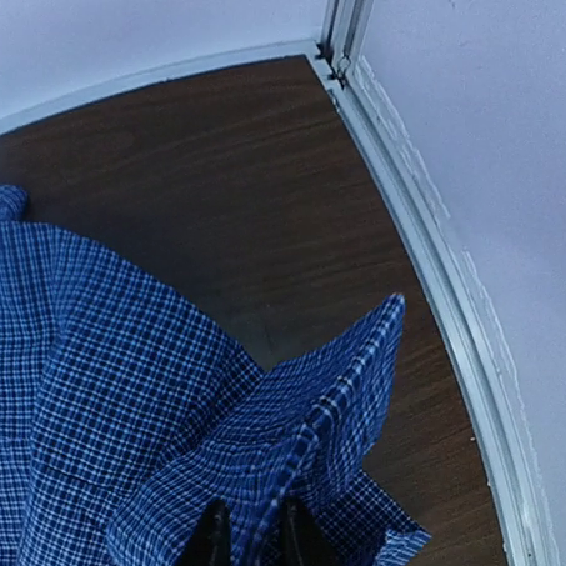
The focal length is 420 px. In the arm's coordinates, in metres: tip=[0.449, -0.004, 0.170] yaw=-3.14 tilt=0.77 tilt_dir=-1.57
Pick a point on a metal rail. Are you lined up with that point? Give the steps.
Metal rail: at (431, 234)
Going straight down, the gripper lands at: (254, 474)
Offset right in the picture ~ 0.140 m
Offset up in the picture ~ 0.167 m
Picture right, in the arm's axes = (cos(yaw), sin(yaw)) = (cos(-3.14), sin(-3.14)) = (-1.000, -0.002)
Picture up, in the arm's axes = (-sin(yaw), cos(yaw)) = (0.002, -1.000)
Move = offset right * picture right + offset up * picture up = 0.140 * (-1.000, -0.002) + 0.167 * (0.002, -1.000) = (-0.140, -0.167) m
Target = tip + move = (0.449, -0.004) + (-0.140, -0.167) = (0.309, -0.171) m
Length of the move = sqrt((-0.140)**2 + (-0.167)**2) = 0.218 m
Lined up (within 0.02 m)? 0.218 >= 0.02, so no
